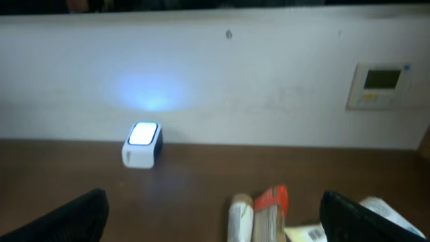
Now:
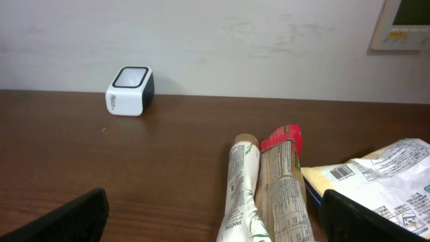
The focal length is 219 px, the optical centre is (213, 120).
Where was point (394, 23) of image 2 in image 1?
[364, 87]
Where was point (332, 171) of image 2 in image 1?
[309, 233]
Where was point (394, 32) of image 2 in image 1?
[365, 94]
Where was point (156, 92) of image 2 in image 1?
[164, 141]
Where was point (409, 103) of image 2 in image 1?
[386, 148]
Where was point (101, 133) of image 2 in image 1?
[119, 187]
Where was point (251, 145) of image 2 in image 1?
[246, 207]
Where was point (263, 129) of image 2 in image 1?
[258, 181]
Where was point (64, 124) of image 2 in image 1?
[87, 177]
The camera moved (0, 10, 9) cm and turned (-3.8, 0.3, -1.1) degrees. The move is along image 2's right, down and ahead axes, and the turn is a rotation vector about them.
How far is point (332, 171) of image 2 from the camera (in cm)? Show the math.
Same point in image 1: (309, 233)
Lens distortion: small
Corrected for the turn = (309, 233) rotated by (3.8, -0.3, 1.1) degrees = (303, 217)
Disparity in y = 217 - 171 = 46 px
Pixels from centre = 217 - 120 = 97 px
Depth = (focal length · move down - pixels from centre · move ahead) / disparity = (219 · 10 - 97 · 9) / 46 = (2190 - 873) / 46 = 1317 / 46 = 28.6 cm
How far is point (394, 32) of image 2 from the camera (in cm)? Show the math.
Same point in image 1: (365, 94)
Lens distortion: small
Corrected for the turn = (365, 94) rotated by (3.8, -0.3, 1.1) degrees = (365, 82)
Disparity in y = 82 - 32 = 50 px
Pixels from centre = 82 - 120 = -38 px
Depth = (focal length · move down - pixels from centre · move ahead) / disparity = (219 · 10 - (-38) · 9) / 50 = (2190 - (-342)) / 50 = 2532 / 50 = 50.6 cm
